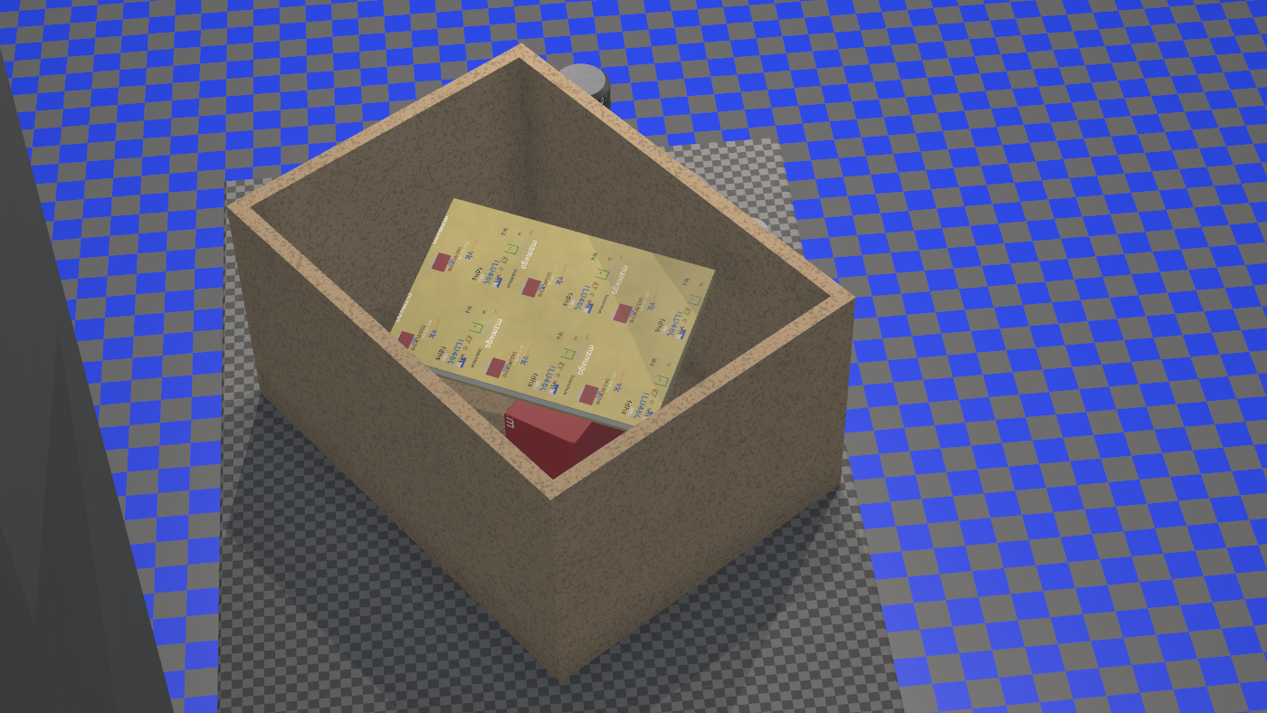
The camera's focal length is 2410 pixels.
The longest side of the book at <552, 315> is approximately 0.23 metres.
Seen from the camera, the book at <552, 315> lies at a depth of 1.89 metres.
